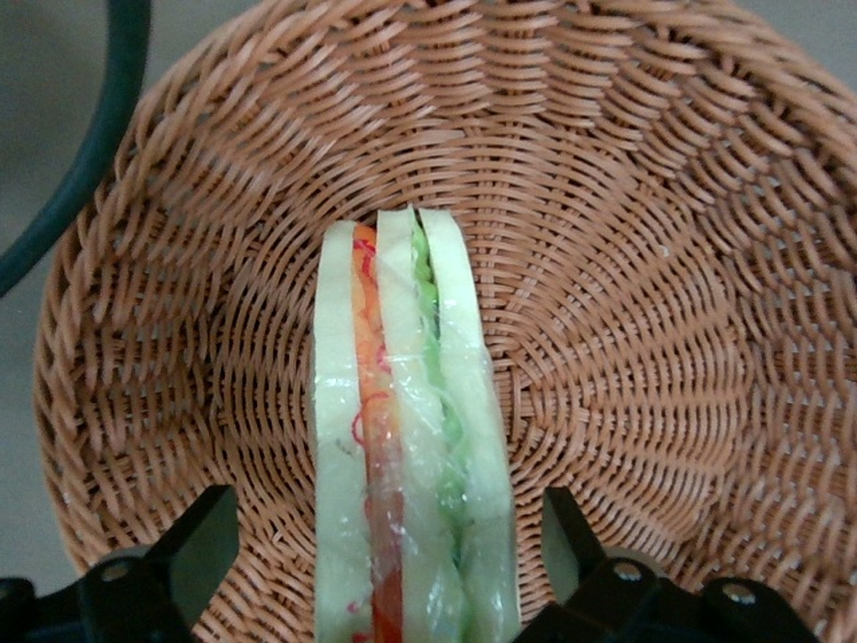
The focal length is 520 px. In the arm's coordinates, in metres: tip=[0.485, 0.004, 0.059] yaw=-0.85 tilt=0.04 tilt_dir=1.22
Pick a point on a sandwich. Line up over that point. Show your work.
Sandwich: pixel (403, 444)
Going straight down, the gripper lands at: (393, 494)
Offset right in the image ≈ 0.007 m
Offset up in the image ≈ 0.027 m
Image right, in the arm's axes = (cos(yaw), sin(yaw)) = (cos(-0.85), sin(-0.85)) = (0.660, -0.751)
Image up, in the arm's axes = (-sin(yaw), cos(yaw)) = (0.751, 0.660)
Move = offset right * image right + offset up * image up = 0.007 * (0.660, -0.751) + 0.027 * (0.751, 0.660) = (0.025, 0.013) m
Target = tip + move = (0.485, 0.004) + (0.025, 0.013) = (0.510, 0.017) m
Length of the move = sqrt(0.025^2 + 0.013^2) = 0.028 m
Lined up before the move (within 0.02 m)? 0.028 >= 0.02, so no
